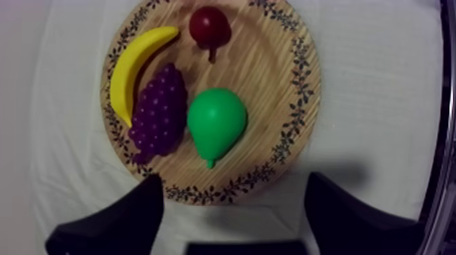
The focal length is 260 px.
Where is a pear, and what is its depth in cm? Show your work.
Location: (217, 112)
Endpoints: (195, 142), (237, 96)
Size in pixels = √((237 − 195)² + (142 − 96)²) = 62 px
Actual size ≈ 7.2 cm
Depth = focal length × actual size / size in pixels = 260 × 7.2 / 62 = 30.2 cm
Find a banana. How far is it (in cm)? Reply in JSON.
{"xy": [149, 42], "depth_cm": 33.6}
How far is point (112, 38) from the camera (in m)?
0.395
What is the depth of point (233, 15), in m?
0.332
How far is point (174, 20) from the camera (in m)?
0.356
